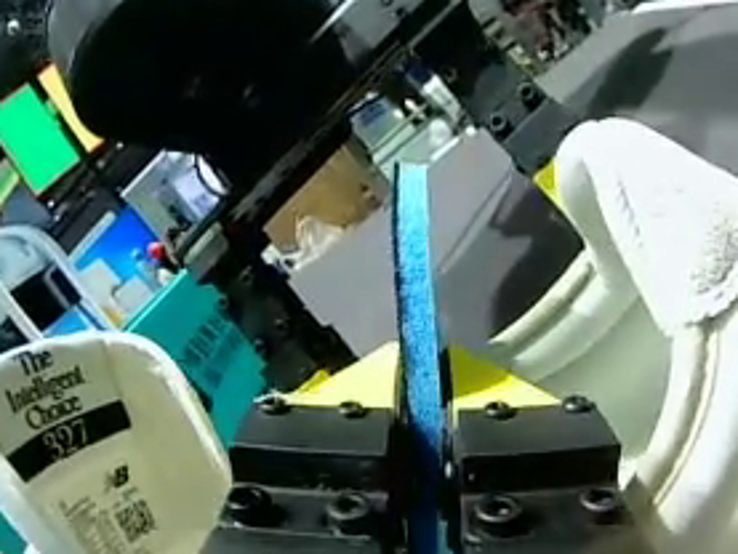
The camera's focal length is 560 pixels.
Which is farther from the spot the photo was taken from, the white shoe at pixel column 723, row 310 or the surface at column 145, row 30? surface at column 145, row 30
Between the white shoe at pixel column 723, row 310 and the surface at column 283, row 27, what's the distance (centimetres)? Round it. 13
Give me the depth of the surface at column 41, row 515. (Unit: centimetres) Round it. 11
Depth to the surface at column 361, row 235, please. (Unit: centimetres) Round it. 86
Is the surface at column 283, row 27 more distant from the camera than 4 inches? Yep.
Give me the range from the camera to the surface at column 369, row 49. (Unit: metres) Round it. 0.15
